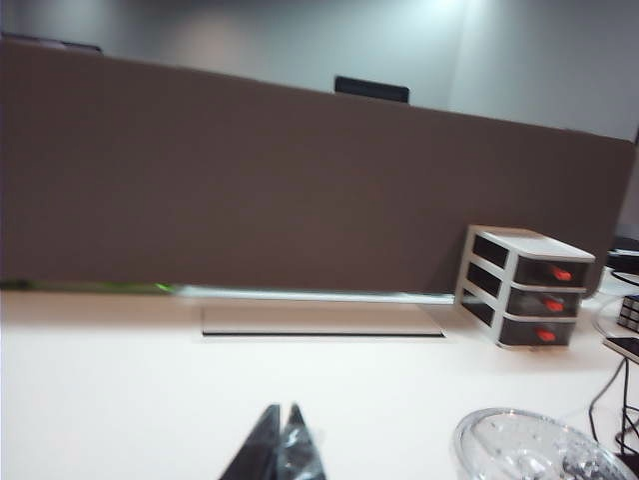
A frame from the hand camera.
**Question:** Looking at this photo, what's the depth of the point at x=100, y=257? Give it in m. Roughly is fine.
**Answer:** 0.67

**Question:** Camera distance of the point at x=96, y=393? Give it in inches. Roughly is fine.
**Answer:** 18

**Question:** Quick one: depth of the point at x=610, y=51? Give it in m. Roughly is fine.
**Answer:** 2.32

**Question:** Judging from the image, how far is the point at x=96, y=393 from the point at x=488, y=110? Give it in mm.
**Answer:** 2785

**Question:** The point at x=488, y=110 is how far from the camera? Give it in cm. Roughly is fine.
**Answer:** 278

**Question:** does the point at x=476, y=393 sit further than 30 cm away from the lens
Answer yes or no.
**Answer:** Yes

